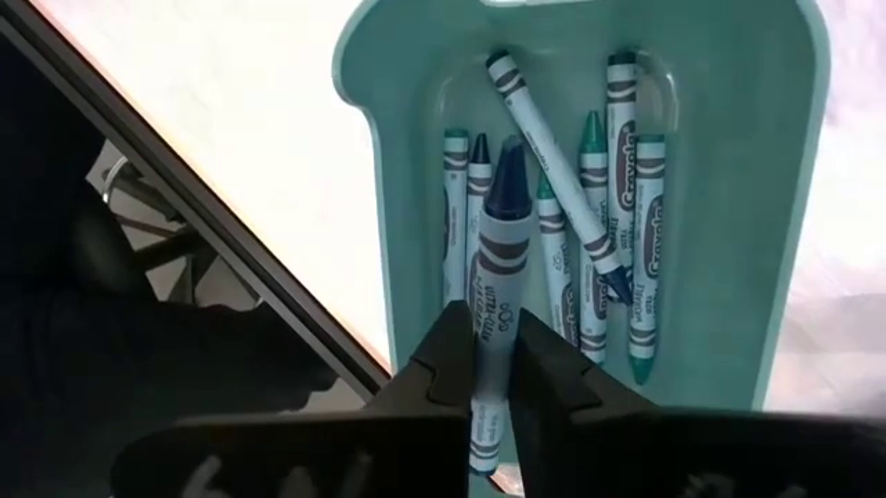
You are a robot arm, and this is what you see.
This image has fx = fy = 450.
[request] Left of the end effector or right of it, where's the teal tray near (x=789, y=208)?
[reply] Should be right.
